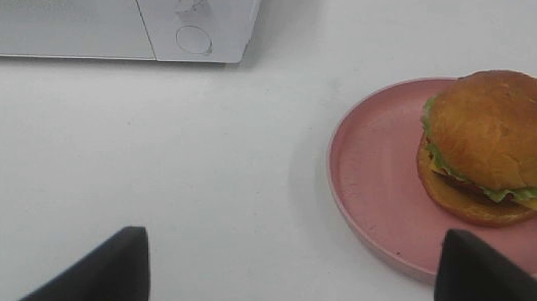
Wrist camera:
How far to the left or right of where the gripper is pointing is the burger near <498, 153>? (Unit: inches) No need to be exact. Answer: 5 to the right
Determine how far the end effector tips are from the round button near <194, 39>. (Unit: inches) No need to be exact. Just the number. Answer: 17
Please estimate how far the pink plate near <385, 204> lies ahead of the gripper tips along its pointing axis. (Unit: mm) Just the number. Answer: 262
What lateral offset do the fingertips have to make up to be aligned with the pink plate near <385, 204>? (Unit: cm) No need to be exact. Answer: 8 to the right
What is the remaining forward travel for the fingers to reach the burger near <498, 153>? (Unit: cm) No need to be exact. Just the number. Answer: 20
